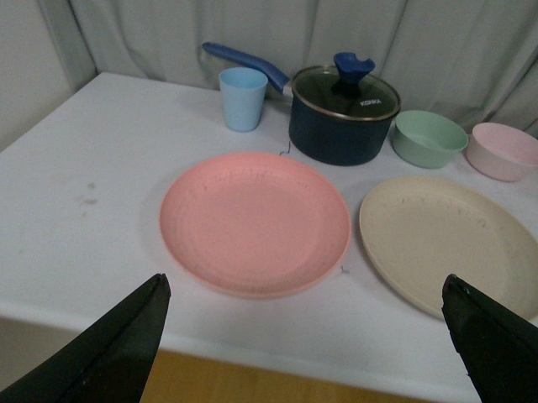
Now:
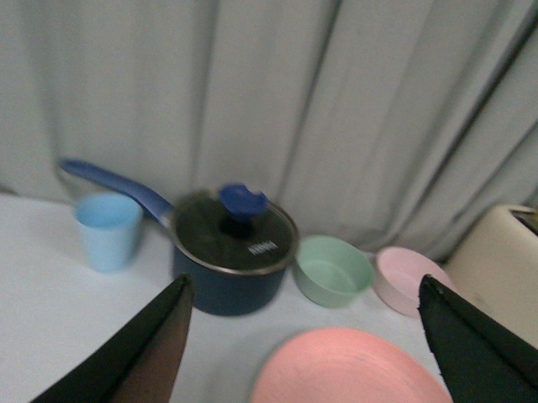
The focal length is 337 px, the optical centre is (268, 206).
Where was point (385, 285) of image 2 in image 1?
[478, 151]
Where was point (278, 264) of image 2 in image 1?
[384, 115]
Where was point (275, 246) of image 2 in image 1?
[380, 102]
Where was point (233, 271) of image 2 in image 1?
[345, 116]
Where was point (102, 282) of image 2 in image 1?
[239, 138]
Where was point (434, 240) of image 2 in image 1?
[536, 117]
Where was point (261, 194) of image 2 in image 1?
[369, 60]
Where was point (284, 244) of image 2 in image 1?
[388, 102]
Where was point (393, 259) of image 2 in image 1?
[488, 131]
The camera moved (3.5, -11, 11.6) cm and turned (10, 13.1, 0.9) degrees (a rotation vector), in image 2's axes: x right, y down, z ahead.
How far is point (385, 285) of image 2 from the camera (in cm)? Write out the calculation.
In image 1: (478, 151)
Lens distortion: small
Corrected for the turn = (478, 151) rotated by (-10, -13.1, -0.9) degrees = (381, 211)
Shift in y = 211 − 285 = -74 px
Pixels from centre = 211 − 206 = 5 px
Depth = (focal length × move down − pixels from centre × move ahead) / shift = (337 × (-11) − 5 × 11.6) / (-74) = (-3707 − 58) / (-74) = -3765 / (-74) = 50.9 cm
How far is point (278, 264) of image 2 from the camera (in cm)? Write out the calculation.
In image 1: (384, 115)
Lens distortion: small
Corrected for the turn = (384, 115) rotated by (-10, -13.1, -0.9) degrees = (300, 178)
Shift in y = 178 − 264 = -86 px
Pixels from centre = 178 − 206 = -28 px
Depth = (focal length × move down − pixels from centre × move ahead) / shift = (337 × (-11) − (-28) × 11.6) / (-86) = (-3707 − (-324.8)) / (-86) = -3382.2 / (-86) = 39.3 cm
